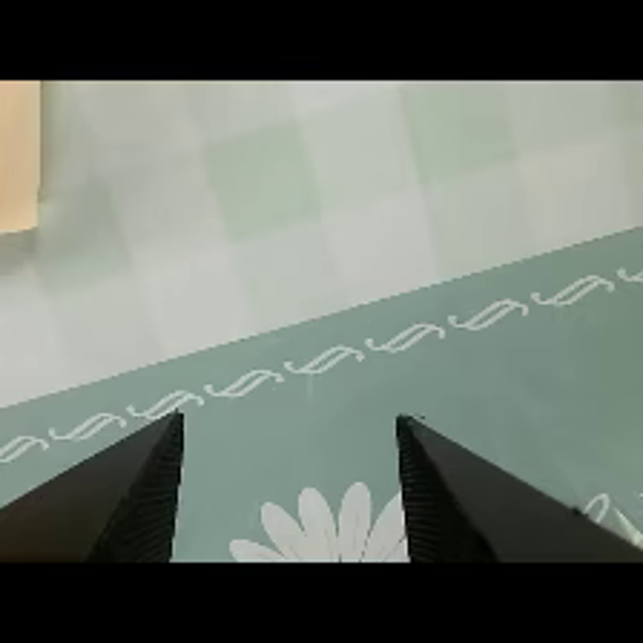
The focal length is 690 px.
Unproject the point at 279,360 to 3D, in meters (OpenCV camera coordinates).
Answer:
(-0.008, 0.011, 0.286)

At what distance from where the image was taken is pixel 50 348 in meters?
0.284

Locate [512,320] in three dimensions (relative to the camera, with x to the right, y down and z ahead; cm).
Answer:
(8.7, -0.5, 28.3)

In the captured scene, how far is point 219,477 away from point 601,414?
0.541 feet

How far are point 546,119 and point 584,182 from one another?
2.9cm

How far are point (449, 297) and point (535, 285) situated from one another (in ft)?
0.115

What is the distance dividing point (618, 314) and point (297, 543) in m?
0.167

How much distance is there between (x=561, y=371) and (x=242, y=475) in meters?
0.141

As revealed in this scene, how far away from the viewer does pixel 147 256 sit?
0.906ft

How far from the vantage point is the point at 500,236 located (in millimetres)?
275

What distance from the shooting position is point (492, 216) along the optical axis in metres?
0.273

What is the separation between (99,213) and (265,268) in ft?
0.226

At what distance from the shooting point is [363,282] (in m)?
0.279

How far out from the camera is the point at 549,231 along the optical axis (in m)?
0.275

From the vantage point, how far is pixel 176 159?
26.8 centimetres

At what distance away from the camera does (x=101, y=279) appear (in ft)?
0.912

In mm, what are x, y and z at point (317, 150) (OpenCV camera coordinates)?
(7, -71, 267)

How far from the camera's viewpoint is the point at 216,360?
0.938 ft
